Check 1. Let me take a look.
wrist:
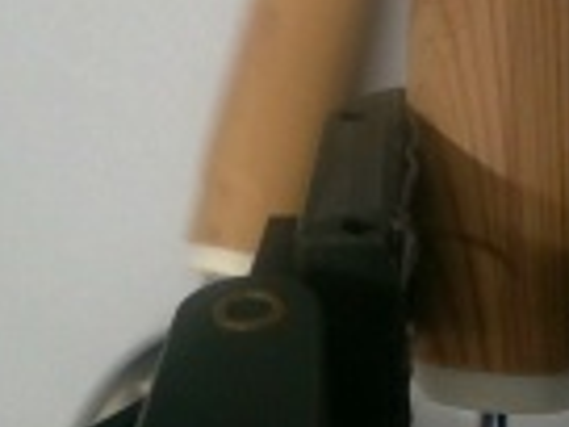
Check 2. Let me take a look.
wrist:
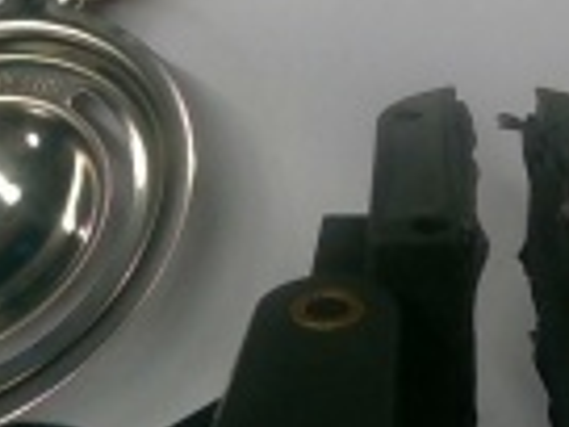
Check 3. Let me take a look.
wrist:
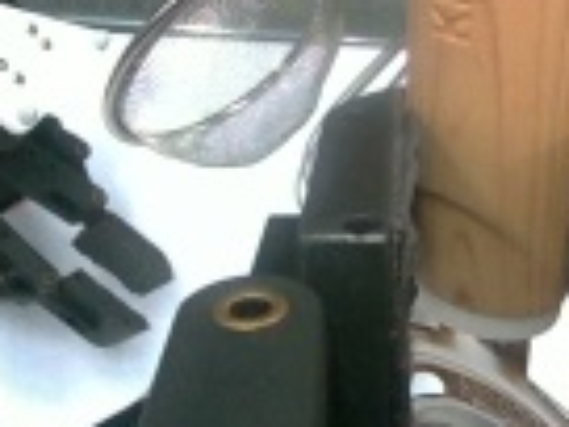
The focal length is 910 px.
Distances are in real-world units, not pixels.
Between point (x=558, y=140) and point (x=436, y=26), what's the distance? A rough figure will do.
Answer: 2 centimeters
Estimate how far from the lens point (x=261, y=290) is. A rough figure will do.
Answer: 8 centimeters
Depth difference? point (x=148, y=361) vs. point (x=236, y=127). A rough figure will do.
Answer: 18 centimeters
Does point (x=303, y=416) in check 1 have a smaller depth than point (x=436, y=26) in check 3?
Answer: yes
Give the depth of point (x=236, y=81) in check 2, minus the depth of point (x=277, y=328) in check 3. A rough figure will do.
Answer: 9 centimeters
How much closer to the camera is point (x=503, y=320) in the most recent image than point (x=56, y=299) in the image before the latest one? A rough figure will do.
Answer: 3 centimeters
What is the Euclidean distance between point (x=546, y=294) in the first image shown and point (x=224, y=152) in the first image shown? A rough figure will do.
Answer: 8 centimeters
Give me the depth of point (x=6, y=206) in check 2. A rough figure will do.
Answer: 14 centimeters
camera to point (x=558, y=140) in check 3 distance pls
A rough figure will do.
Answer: 9 centimeters
